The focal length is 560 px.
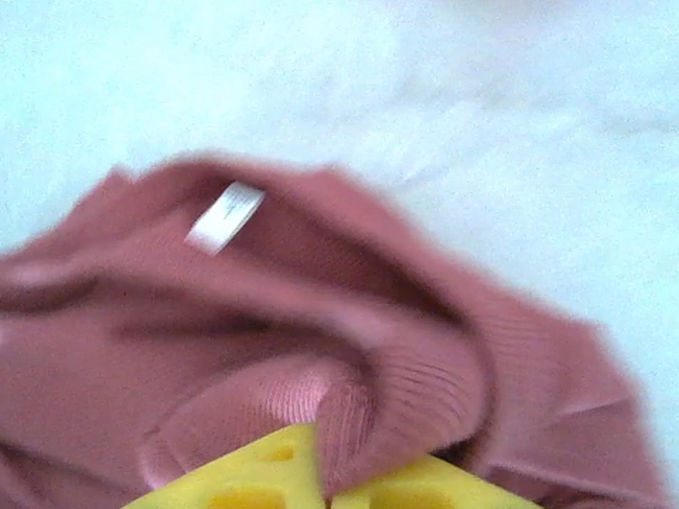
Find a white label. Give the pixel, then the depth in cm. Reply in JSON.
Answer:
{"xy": [224, 218], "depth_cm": 15.5}

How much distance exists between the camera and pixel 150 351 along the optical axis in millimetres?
151

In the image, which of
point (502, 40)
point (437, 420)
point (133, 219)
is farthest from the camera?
point (502, 40)

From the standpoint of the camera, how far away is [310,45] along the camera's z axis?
0.675ft

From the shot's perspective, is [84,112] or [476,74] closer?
[476,74]

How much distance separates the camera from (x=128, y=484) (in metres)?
0.147

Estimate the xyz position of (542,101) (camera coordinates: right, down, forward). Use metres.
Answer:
(0.069, -0.052, 0.190)

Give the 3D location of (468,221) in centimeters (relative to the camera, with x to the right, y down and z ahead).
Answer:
(4.4, -1.1, 19.0)

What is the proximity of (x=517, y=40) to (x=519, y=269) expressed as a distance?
7.9 cm

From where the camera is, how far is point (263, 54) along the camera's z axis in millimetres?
209

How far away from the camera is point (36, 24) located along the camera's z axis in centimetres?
22.8

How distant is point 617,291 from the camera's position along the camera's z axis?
0.592 feet

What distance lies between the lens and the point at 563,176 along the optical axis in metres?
0.186

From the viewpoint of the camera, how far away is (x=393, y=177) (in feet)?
0.643

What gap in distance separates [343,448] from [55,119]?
20.2cm

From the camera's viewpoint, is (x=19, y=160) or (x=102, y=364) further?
(x=19, y=160)

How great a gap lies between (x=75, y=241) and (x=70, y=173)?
5.9 cm

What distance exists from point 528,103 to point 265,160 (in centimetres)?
9.4
